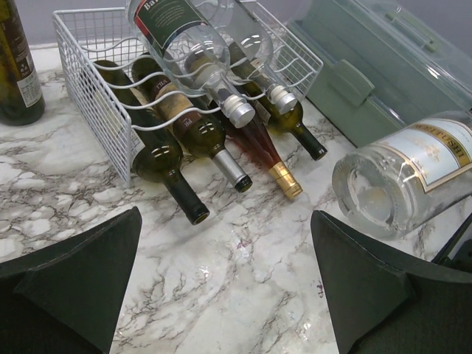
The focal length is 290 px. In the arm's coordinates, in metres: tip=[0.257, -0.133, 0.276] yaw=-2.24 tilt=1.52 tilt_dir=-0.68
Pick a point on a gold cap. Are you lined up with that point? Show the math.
Gold cap: at (287, 182)
Where the gripper would land if it went straight down: (171, 321)
Error right in the picture ≈ 0.160 m
Error up in the picture ≈ 0.217 m
Picture right, in the arm's axes = (cos(yaw), sin(yaw)) = (cos(-2.24), sin(-2.24)) = (-0.620, -0.784)
Picture up, in the arm's axes = (-sin(yaw), cos(yaw)) = (0.784, -0.620)
Move = error right × picture right + error up × picture up = 0.160 × (-0.620, -0.784) + 0.217 × (0.784, -0.620) = (0.071, -0.260) m
New position = tip + move = (0.257, -0.133) + (0.071, -0.260) = (0.328, -0.393) m
Distance to move = √(0.071² + (-0.260)²) = 0.270 m
Lined up (within 0.02 m)? 0.270 ≥ 0.02, so no
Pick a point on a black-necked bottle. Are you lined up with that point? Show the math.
Black-necked bottle: at (158, 154)
Where the gripper would land if it went straight down: (171, 321)
Error right in the picture ≈ -0.052 m
Error up in the picture ≈ 0.188 m
Picture right, in the arm's axes = (cos(yaw), sin(yaw)) = (cos(-2.24), sin(-2.24)) = (-0.620, -0.784)
Picture up, in the arm's axes = (-sin(yaw), cos(yaw)) = (0.784, -0.620)
Move = error right × picture right + error up × picture up = -0.052 × (-0.620, -0.784) + 0.188 × (0.784, -0.620) = (0.180, -0.076) m
New position = tip + move = (0.257, -0.133) + (0.180, -0.076) = (0.437, -0.209) m
Distance to move = √(0.180² + (-0.076)²) = 0.195 m
Lined up (within 0.02 m)? 0.195 ≥ 0.02, so no
